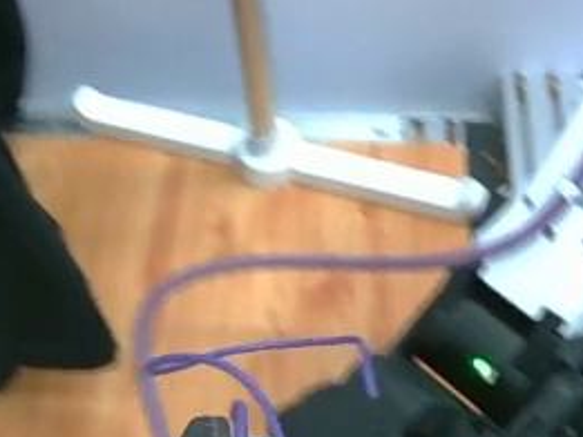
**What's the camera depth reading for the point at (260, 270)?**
78.8 cm

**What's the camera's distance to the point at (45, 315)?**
55.0 cm

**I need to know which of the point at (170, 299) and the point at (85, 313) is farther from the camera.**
the point at (170, 299)

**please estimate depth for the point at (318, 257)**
78.9 cm

